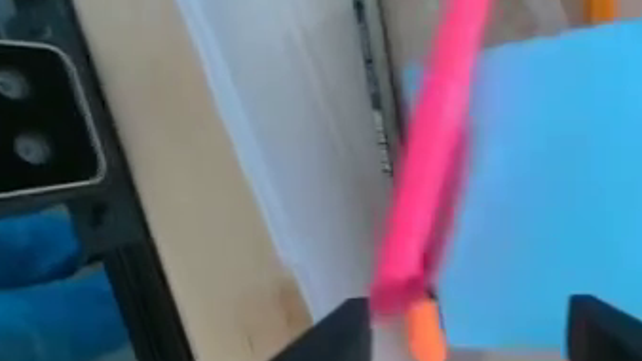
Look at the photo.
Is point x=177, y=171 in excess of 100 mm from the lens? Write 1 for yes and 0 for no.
1
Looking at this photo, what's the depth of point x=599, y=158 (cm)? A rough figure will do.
13 cm
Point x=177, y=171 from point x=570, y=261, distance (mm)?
124 mm
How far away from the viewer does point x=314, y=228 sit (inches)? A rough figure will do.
7 in
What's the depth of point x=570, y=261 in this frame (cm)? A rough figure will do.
14 cm
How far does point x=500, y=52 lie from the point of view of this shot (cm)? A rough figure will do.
14 cm
